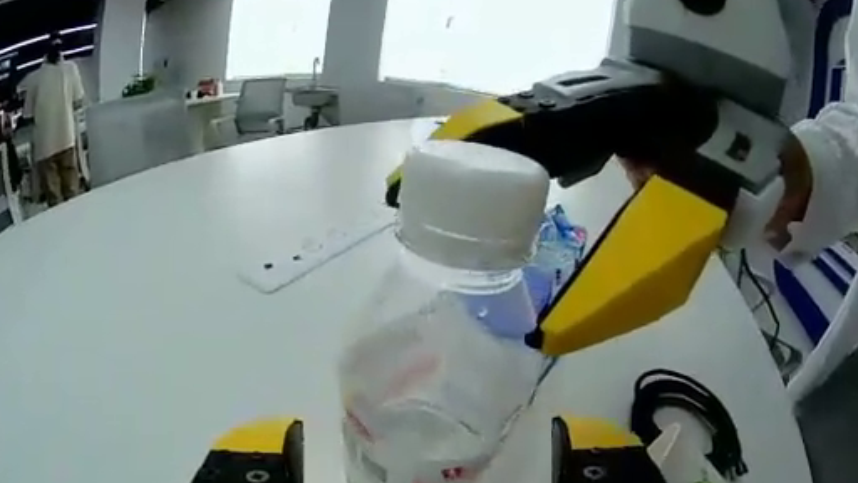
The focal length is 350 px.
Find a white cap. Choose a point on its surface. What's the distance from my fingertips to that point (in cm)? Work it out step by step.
Where the fingertips would meet: at (421, 403), depth: about 12.4 cm
White cap: at (471, 198), depth: about 6.3 cm
Forward = object depth - fingertip depth = 6.3 - 12.4 = -6.1 cm
Right of the fingertips: about 1.0 cm
Down from the fingertips: about -6.3 cm
Total distance = sqrt(forward^2 + right^2 + down^2) = sqrt((-6.1)^2 + 1.0^2 + (-6.3)^2) = 8.8 cm
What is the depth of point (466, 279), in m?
0.071
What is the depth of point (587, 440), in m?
0.086
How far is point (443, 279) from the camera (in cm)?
7.2
